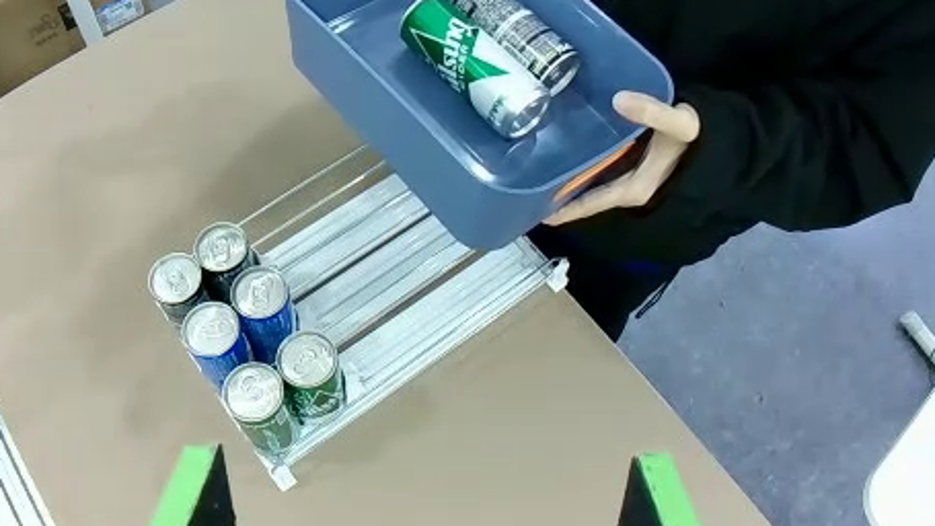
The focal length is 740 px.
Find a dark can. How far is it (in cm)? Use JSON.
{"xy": [307, 358], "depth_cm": 61.9}
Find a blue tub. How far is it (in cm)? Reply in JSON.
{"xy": [490, 188], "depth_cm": 48.5}
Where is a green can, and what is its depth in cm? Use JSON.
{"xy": [467, 58], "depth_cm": 56.4}
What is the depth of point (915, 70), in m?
0.508
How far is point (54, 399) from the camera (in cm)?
73.8
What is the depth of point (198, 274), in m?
0.670
